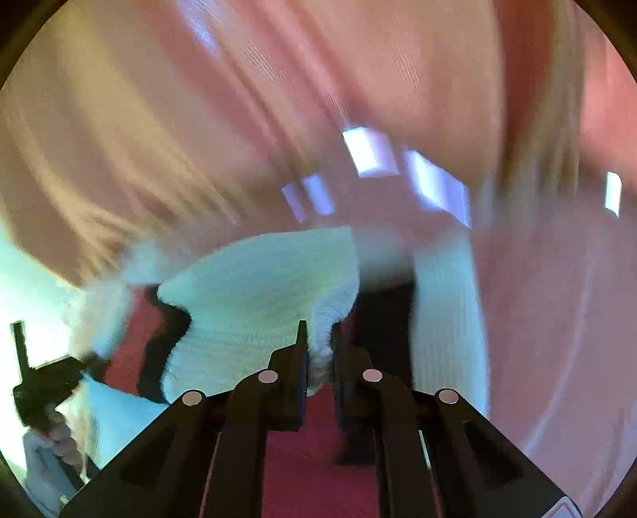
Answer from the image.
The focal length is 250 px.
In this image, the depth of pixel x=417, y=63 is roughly 147 mm.
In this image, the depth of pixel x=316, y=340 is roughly 115 mm.
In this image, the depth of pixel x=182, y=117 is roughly 211 mm.
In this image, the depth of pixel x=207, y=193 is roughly 316 mm.
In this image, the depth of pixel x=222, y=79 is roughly 195 mm.
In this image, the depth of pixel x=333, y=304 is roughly 134 mm.
